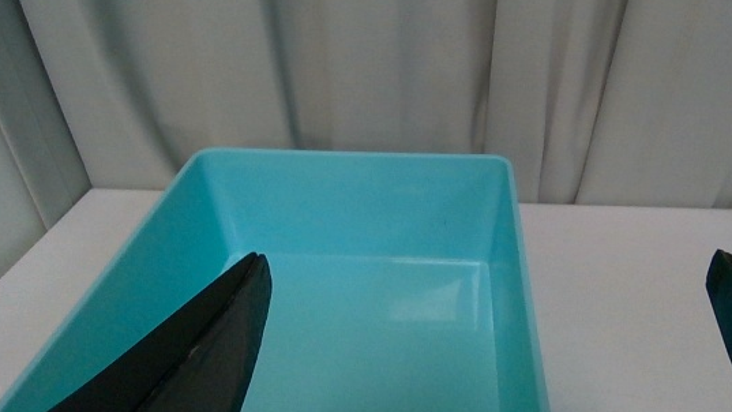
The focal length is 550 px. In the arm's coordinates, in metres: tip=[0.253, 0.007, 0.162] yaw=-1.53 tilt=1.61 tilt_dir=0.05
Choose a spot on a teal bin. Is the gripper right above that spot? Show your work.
Teal bin: pixel (521, 328)
Going straight down, the gripper lands: below the picture
Error right in the picture ≈ 0.041 m
Error up in the picture ≈ 0.129 m
Picture right, in the arm's axes = (cos(yaw), sin(yaw)) = (cos(-1.53), sin(-1.53)) = (0.041, -0.999)
Picture up, in the arm's axes = (-sin(yaw), cos(yaw)) = (0.999, 0.041)
Move = error right * picture right + error up * picture up = 0.041 * (0.041, -0.999) + 0.129 * (0.999, 0.041) = (0.131, -0.036) m
Goal = tip + move = (0.253, 0.007) + (0.131, -0.036) = (0.384, -0.029) m
Distance to move = sqrt(0.131^2 + (-0.036)^2) = 0.136 m
Lined up (within 0.02 m)? 0.136 >= 0.02, so no
